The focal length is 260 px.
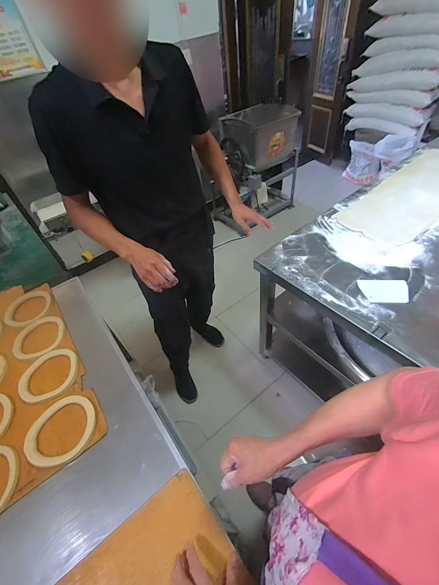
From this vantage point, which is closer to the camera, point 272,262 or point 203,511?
point 203,511

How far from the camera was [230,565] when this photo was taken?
46.2 cm

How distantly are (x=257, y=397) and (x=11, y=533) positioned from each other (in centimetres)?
119.0

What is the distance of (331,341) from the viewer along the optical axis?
3.125 ft

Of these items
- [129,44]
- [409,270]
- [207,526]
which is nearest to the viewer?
[207,526]

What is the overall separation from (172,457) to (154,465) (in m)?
0.048

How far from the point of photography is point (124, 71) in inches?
24.57

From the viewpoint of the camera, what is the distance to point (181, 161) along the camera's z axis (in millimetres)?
819

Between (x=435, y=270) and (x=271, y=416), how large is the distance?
3.468 feet

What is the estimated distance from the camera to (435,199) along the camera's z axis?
1.216 m

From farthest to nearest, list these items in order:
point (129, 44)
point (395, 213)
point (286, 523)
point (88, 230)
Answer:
1. point (395, 213)
2. point (88, 230)
3. point (129, 44)
4. point (286, 523)

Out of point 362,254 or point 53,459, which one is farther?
point 362,254

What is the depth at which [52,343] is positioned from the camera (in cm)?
86.4

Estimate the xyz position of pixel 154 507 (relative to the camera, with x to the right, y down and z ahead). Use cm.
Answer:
(-13.7, 45.2, 55.2)

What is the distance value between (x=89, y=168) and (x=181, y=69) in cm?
37.0

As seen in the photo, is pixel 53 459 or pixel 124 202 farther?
pixel 124 202

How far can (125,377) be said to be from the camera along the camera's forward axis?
2.414 ft

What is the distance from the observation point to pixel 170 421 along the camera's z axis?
1.288 meters

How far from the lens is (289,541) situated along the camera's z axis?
269mm

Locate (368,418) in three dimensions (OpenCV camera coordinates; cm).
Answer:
(21.5, 18.1, 37.6)

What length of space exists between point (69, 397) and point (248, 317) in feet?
4.166

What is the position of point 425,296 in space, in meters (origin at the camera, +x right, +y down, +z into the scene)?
(0.682, 0.015, 0.865)

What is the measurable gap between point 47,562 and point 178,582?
0.290m
